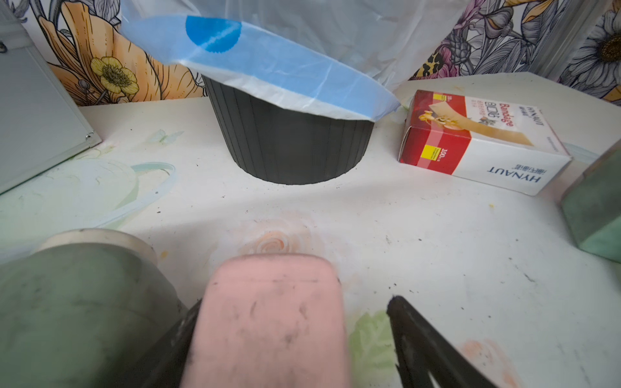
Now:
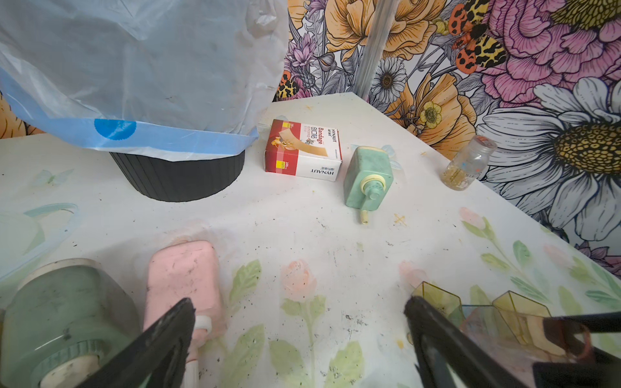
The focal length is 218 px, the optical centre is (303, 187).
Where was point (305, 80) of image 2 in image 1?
[455, 51]
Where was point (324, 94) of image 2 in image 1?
[480, 74]
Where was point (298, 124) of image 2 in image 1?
[459, 97]
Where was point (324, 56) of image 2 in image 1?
[496, 12]
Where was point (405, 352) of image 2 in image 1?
out of view
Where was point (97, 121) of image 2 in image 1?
[190, 19]
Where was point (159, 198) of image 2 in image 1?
[256, 173]
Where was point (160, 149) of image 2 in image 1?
[269, 83]
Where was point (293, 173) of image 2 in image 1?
[449, 170]
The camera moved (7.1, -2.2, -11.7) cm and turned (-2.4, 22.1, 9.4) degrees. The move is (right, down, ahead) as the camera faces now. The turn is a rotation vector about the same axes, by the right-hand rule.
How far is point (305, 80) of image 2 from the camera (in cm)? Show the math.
Same point in image 1: (455, 51)
Lens distortion: small, but non-square pixels can throw off triangulation
Depth by eye ≈ 61.2 cm
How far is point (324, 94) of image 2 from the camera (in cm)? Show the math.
Same point in image 1: (480, 74)
Lens distortion: small, but non-square pixels can throw off triangulation
Depth by eye ≈ 66.2 cm
